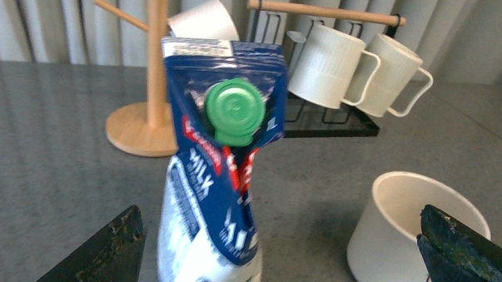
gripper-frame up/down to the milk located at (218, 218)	down: 5 cm
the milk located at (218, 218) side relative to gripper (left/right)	left
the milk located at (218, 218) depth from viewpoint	18 cm
